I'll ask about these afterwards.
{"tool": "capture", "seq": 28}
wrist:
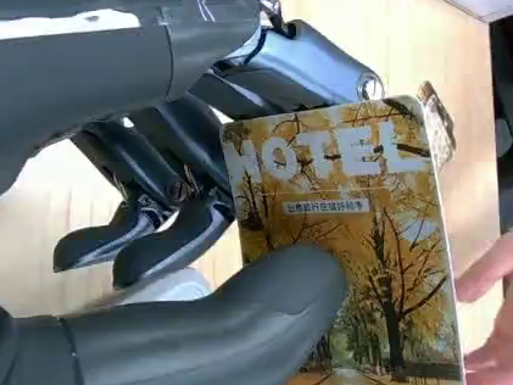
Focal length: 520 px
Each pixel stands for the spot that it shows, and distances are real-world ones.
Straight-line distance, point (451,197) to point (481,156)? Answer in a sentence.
Point (451,197) and point (481,156) are 6.5 centimeters apart.
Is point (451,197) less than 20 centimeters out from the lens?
No.
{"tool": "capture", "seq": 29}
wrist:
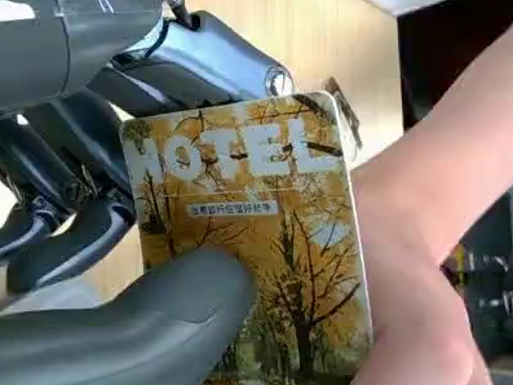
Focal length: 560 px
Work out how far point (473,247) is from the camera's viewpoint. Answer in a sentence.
From where the picture was taken, point (473,247) is about 188.2 centimeters away.
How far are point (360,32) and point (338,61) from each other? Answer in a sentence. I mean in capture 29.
Between point (360,32) and point (338,61), the distance is 4.6 centimeters.
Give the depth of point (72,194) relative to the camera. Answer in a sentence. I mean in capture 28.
The camera is separated from point (72,194) by 22.7 centimeters.
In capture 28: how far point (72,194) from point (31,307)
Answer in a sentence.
In the real scene, point (72,194) and point (31,307) are separated by 4.7 centimeters, point to point.
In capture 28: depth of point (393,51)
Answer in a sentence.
From where the picture was taken, point (393,51) is about 36.9 centimeters away.
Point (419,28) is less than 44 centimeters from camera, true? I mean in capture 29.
No.
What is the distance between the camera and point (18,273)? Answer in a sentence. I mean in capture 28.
As far as I can tell, point (18,273) is 21.1 centimeters from the camera.
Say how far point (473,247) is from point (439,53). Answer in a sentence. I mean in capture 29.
The real-world distance between point (473,247) and point (439,53) is approximately 146.3 centimeters.
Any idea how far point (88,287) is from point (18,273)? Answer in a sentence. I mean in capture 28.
The direct distance between point (88,287) and point (18,273) works out to 2.8 centimeters.
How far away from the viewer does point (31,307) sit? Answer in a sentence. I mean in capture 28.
The distance between the camera and point (31,307) comes out to 21.3 centimeters.
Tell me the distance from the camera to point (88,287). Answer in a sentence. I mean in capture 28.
The depth of point (88,287) is 22.8 centimeters.
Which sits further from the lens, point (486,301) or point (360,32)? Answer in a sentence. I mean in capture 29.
Of point (360,32) and point (486,301), the camera is farther from point (486,301).
